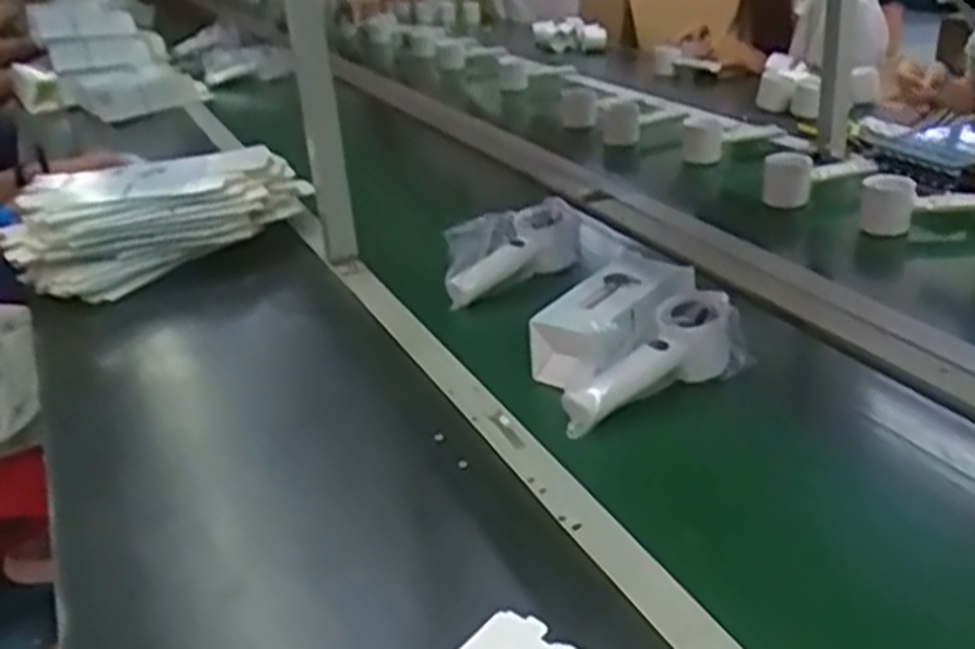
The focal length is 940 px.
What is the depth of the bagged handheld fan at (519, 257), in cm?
98.9
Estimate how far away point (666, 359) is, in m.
0.742
